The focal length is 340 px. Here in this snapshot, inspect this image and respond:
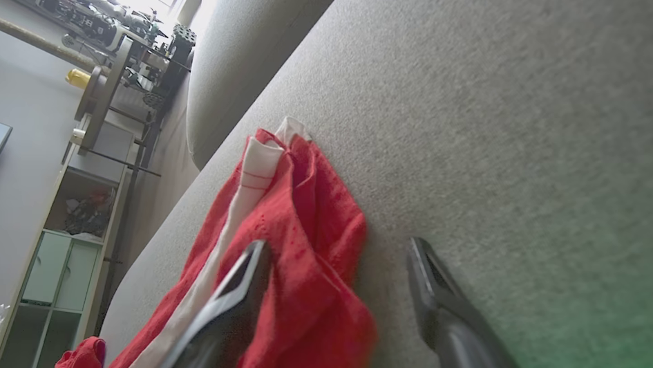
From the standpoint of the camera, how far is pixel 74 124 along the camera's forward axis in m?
2.855

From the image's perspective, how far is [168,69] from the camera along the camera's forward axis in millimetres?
2693

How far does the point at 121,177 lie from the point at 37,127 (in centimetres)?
87.0

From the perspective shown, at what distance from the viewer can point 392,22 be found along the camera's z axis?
130mm

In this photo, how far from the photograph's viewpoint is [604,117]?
0.205 ft

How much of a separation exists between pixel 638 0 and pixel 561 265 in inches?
2.09

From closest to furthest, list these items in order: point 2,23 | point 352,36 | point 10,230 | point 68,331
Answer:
point 352,36, point 68,331, point 10,230, point 2,23

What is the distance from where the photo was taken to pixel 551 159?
0.068 m

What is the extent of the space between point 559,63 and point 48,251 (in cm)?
242.6

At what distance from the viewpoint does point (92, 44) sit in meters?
2.505

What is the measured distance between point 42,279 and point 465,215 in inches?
91.98

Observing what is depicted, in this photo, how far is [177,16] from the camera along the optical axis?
3.619 metres

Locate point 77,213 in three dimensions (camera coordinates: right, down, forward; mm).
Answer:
(-1733, 204, 2359)

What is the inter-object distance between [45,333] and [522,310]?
2.347 m

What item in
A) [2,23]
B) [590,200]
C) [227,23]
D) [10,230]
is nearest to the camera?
[590,200]

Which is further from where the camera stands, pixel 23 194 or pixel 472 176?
pixel 23 194

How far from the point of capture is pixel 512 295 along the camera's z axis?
64 mm

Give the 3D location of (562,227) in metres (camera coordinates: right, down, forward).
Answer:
(0.044, 0.008, 0.062)

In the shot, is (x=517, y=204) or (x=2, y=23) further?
(x=2, y=23)

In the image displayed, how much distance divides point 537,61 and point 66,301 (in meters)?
2.361

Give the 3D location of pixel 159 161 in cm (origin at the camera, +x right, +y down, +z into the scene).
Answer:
(-115.9, -15.3, 240.1)

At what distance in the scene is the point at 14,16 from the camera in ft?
9.856

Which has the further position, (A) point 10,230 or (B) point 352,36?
(A) point 10,230
